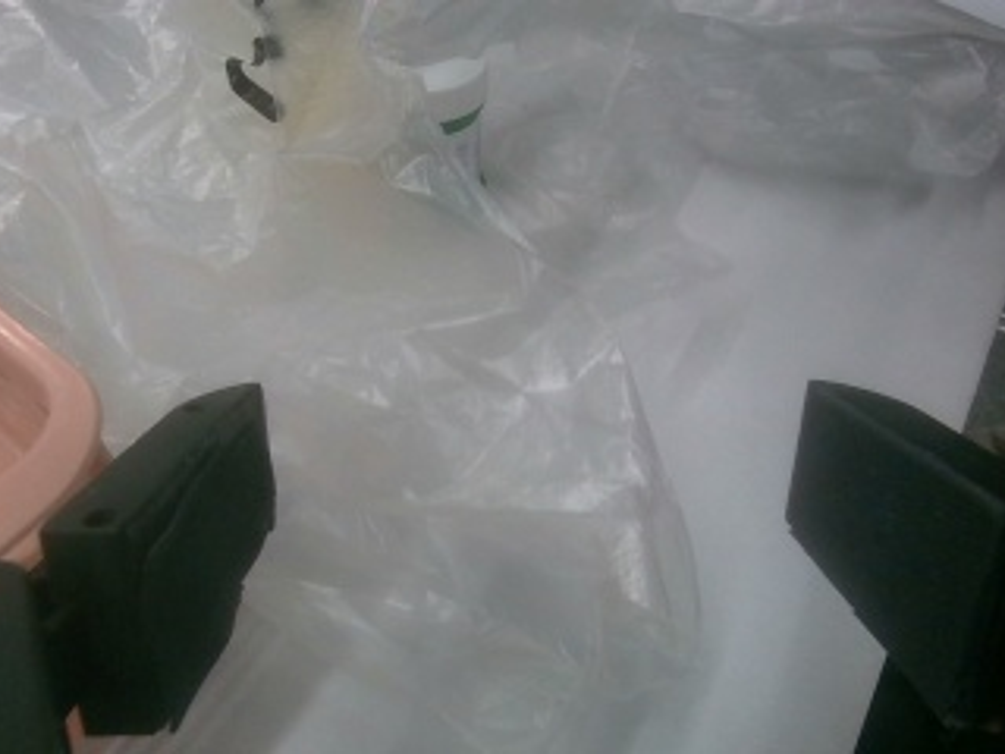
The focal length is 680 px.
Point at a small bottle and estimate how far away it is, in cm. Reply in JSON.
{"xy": [453, 76], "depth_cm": 22.9}
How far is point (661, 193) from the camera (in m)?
0.266
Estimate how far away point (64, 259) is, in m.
0.232
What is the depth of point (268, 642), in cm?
16.5
